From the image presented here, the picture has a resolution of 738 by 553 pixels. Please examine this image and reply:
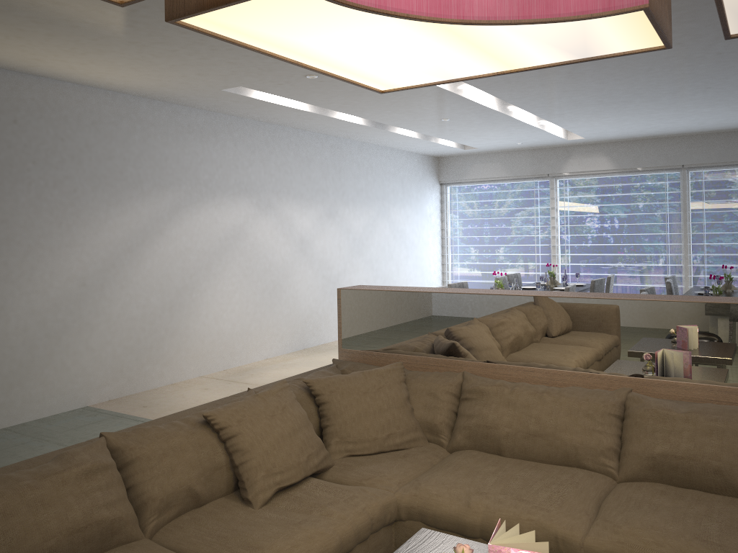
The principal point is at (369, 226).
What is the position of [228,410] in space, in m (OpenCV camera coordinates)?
(-0.50, 0.66, 2.28)

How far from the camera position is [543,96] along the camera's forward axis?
574 centimetres

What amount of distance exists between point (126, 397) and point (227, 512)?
350 cm

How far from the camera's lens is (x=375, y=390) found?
8.90 ft

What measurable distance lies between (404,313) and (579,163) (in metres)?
6.64

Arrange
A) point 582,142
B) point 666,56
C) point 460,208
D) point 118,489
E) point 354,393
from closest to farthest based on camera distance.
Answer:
1. point 118,489
2. point 354,393
3. point 666,56
4. point 582,142
5. point 460,208

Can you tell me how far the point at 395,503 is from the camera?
222 centimetres

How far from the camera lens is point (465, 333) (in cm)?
302

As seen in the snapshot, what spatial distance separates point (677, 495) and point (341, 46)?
6.13ft

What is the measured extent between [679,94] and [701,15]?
234 centimetres

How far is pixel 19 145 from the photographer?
4543mm

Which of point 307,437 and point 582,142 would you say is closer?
point 307,437

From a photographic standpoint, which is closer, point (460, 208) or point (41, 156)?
point (41, 156)

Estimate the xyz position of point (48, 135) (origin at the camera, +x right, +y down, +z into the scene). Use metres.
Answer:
(-2.38, -0.67, 4.73)

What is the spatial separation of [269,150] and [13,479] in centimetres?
531

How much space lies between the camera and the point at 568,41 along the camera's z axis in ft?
6.74

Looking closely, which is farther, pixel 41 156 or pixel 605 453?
pixel 41 156

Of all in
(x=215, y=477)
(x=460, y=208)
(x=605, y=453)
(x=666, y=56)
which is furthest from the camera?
(x=460, y=208)

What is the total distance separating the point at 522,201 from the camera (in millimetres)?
9668

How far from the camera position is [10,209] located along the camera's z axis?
4483 mm

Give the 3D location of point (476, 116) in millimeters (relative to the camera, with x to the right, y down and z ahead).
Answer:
(1117, -1150, 6649)

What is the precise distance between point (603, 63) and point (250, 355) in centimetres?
427

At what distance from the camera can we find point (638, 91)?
558cm
